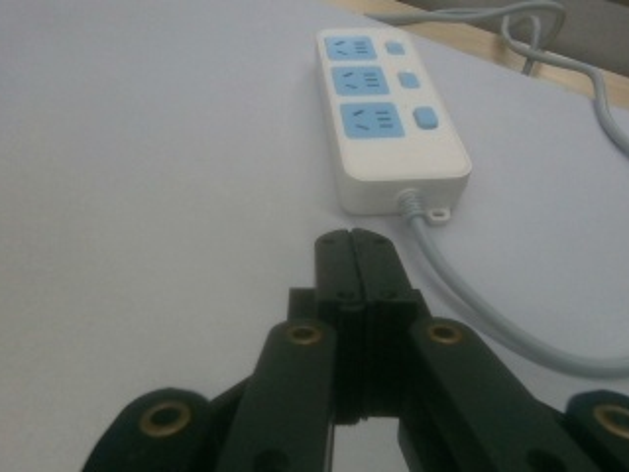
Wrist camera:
Tell me the distance from the viewpoint to the surface at (193, 356). (in inches) No need to be exact. Digits only.
=> 7
depth of the strip at pixel (388, 111) relative to the surface at (242, 323), how much more
(in inches) No need to be exact. Digits only.
=> 2
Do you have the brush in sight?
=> No.
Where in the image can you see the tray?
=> Not in frame.
